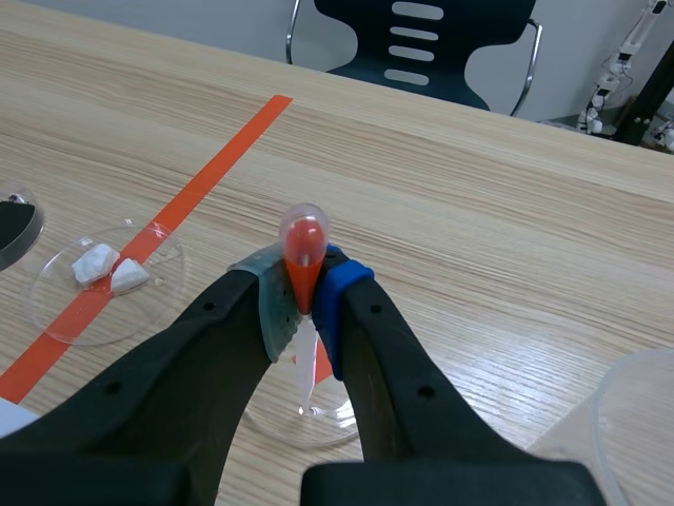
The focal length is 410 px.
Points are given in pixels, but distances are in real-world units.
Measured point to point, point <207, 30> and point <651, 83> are 1.33 m apart.
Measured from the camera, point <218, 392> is 0.08 m away.
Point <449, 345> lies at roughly 0.24 m from the camera.
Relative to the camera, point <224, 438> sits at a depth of 0.09 m.
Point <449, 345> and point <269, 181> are 0.18 m apart.
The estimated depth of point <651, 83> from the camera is 1.28 m.
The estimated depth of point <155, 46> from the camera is 0.45 m.
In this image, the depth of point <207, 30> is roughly 0.96 m.
